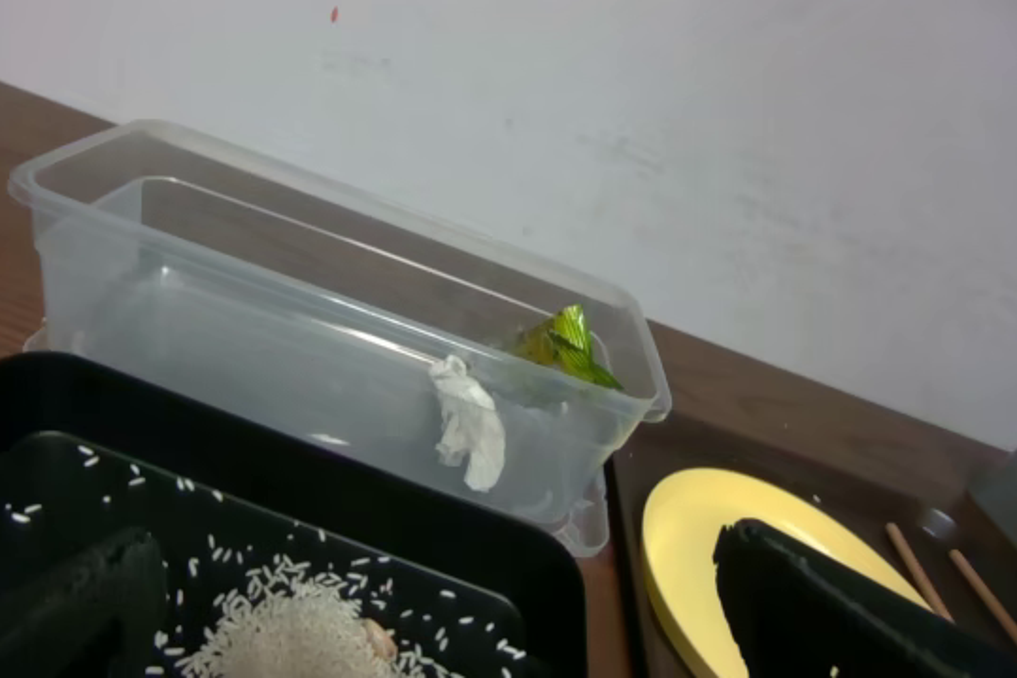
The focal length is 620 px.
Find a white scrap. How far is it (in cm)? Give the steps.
Pixel: (472, 422)
Endpoints: (443, 425), (498, 420)
Span in pixels = √((498 − 443)² + (425 − 420)²) = 55 px
Physical span ≈ 2.6 cm
Depth = focal length × physical span / span in pixels = 620 × 2.6 / 55 = 29.3 cm
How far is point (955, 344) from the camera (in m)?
0.588
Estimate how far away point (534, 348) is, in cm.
28.9
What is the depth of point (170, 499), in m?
0.272
